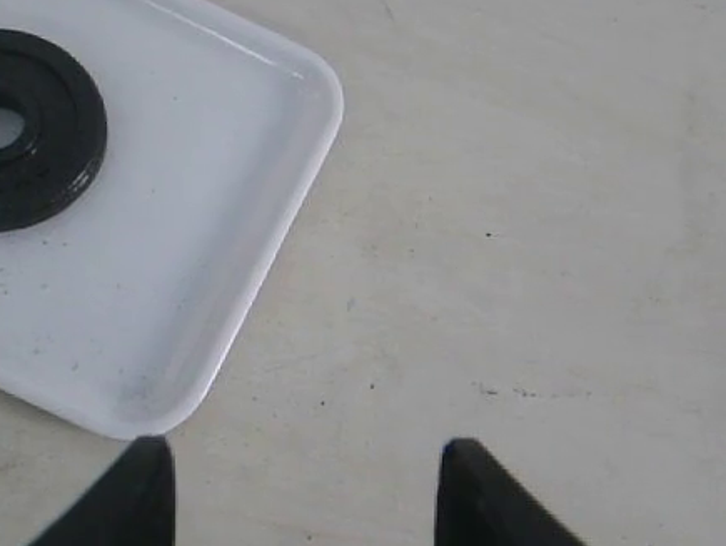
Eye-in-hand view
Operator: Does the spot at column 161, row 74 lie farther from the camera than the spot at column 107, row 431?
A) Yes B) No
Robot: A
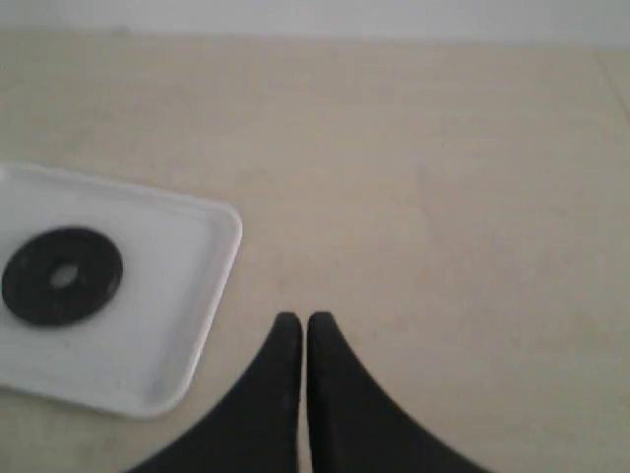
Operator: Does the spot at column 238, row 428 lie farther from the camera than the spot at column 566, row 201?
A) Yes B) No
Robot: B
